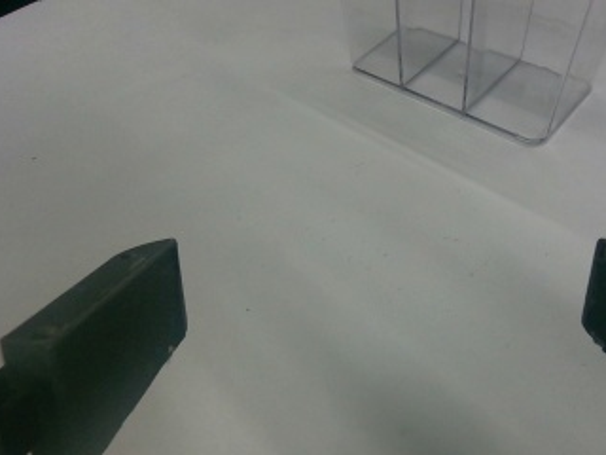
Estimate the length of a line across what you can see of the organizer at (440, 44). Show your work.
Real size ≈ 12.7 cm
Edges: (364, 72), (595, 72)
Size in the image = 595 − 364 = 231 px
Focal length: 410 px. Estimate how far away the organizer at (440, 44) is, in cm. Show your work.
Depth = focal length × real size / size in the image = 410 × 12.7 / 231 = 22.5 cm
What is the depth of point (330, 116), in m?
0.24
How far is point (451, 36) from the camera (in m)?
0.25
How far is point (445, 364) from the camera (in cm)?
14.7
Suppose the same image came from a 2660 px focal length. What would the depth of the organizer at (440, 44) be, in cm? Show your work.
Depth = focal length × real size / size in the image = 2660 × 12.7 / 231 = 146.2 cm
